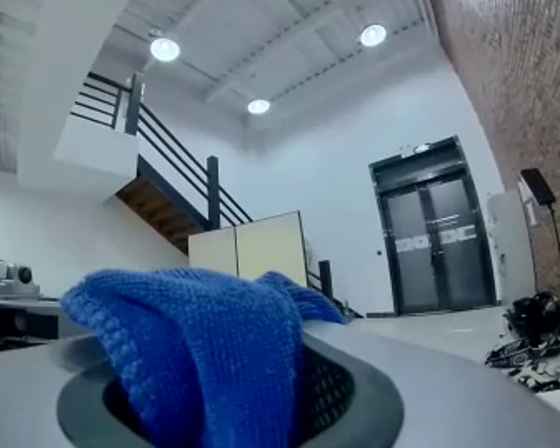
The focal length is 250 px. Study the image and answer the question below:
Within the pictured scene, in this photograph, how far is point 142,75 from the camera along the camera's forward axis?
3085 mm

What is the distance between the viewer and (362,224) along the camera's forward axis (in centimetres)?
529.1

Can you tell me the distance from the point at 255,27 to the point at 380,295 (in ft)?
19.676

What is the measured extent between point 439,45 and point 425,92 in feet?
3.942

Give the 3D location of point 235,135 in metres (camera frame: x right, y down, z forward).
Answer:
(-1.179, -2.427, 6.557)

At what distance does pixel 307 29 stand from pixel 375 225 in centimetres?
420.4

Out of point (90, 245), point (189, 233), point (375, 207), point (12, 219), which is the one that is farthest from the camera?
point (375, 207)

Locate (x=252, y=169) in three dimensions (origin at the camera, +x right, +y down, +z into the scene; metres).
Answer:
(-0.747, -1.529, 6.864)

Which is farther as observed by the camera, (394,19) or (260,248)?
(394,19)

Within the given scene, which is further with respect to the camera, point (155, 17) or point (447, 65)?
point (447, 65)

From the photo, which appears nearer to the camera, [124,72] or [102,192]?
[102,192]

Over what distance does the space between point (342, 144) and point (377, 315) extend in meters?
3.734

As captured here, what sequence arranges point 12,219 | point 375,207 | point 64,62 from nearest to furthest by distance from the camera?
point 64,62
point 12,219
point 375,207

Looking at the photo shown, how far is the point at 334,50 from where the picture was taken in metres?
5.136

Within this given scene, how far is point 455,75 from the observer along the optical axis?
4204mm

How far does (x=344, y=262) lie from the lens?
5435 millimetres

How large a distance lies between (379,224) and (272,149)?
3390 mm

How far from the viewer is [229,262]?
304.6cm

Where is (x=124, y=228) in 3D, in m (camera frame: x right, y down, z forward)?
(-2.627, 0.140, 3.789)

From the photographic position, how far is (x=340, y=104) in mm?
5620

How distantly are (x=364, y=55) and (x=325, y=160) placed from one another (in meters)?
2.763

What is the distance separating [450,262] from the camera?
4.428m

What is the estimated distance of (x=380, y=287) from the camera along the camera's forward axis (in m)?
4.994
